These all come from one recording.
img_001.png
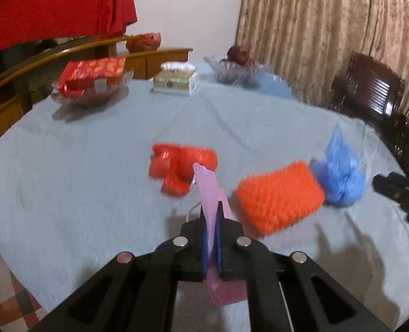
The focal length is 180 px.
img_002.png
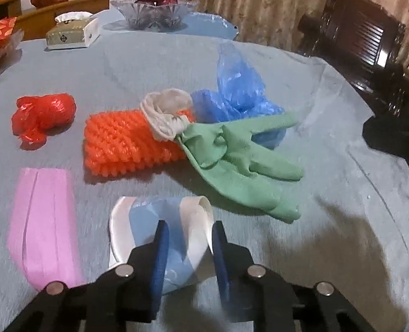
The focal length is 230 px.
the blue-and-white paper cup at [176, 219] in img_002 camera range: 0.131 m.
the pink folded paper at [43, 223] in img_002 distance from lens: 0.123 m.
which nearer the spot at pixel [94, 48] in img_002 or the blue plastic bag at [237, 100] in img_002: The blue plastic bag at [237, 100] in img_002.
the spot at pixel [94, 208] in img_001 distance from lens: 0.186 m.
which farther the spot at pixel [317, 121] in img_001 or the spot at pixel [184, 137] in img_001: The spot at pixel [317, 121] in img_001.
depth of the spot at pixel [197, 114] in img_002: 0.234 m.
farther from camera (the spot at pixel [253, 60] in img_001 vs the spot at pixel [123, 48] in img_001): The spot at pixel [123, 48] in img_001.
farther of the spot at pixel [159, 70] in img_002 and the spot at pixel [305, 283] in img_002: The spot at pixel [159, 70] in img_002.
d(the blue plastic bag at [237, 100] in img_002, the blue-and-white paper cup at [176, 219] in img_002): 0.147 m.
